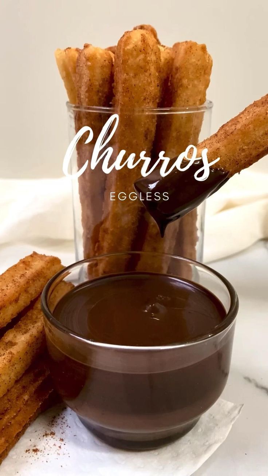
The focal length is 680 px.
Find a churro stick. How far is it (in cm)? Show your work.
Position in the image: (130, 134)
Edge pixels: (114, 250), (143, 31)
Apparent size = sqrt((143 - 114)^2 + (250 - 31)^2) = 221 px
Physical size ≈ 11.7 cm
Depth = focal length * physical size / apparent size = 680 * 11.7 / 221 = 36.0 cm
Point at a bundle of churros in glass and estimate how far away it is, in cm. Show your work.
Position in the image: (142, 125)
Edge pixels: (141, 266), (142, 24)
Apparent size = sqrt((142 - 141)^2 + (266 - 24)^2) = 242 px
Physical size ≈ 13.2 cm
Depth = focal length * physical size / apparent size = 680 * 13.2 / 242 = 37.1 cm
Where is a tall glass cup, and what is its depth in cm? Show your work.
Position in the image: (115, 188)
Edge pixels: (121, 250), (142, 109)
Apparent size = sqrt((142 - 121)^2 + (250 - 109)^2) = 143 px
Physical size ≈ 8.0 cm
Depth = focal length * physical size / apparent size = 680 * 8.0 / 143 = 38.0 cm
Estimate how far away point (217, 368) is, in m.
0.311
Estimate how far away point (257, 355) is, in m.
0.385
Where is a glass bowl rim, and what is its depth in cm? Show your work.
Position in the image: (136, 348)
Edge pixels: (41, 305), (238, 308)
Apparent size = sqrt((238 - 41)^2 + (308 - 305)^2) = 197 px
Physical size ≈ 8.9 cm
Depth = focal length * physical size / apparent size = 680 * 8.9 / 197 = 30.7 cm
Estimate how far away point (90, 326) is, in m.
0.319
